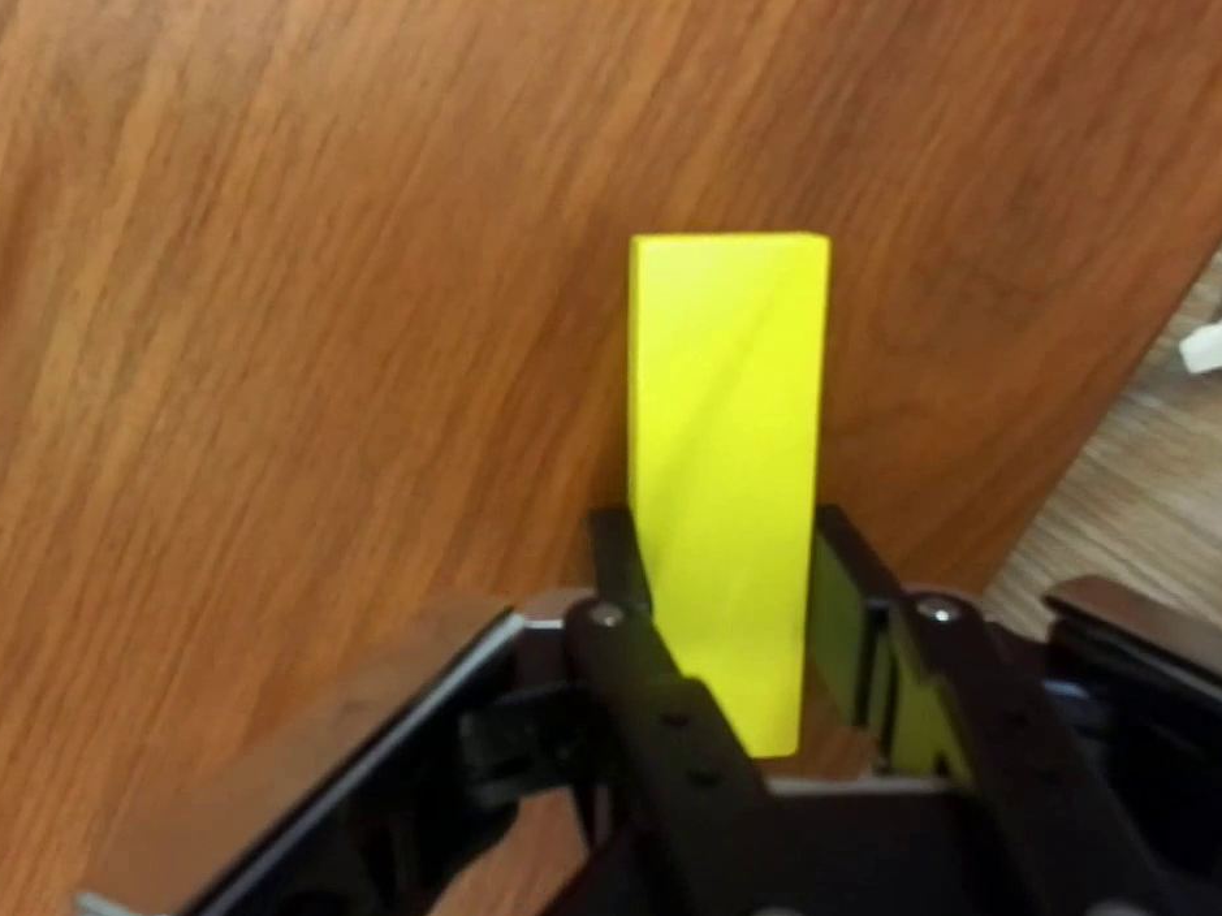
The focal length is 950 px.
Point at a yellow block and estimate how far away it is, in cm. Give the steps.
Pixel: (725, 288)
Edges: (630, 492), (813, 496)
Apparent size = sqrt((813 - 630)^2 + (496 - 492)^2) = 183 px
Actual size: about 3.0 cm
Distance from the camera = focal length * actual size / apparent size = 950 * 3.0 / 183 = 15.6 cm
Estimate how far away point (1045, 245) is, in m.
0.16
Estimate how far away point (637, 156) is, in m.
0.16
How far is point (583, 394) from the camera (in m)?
0.17
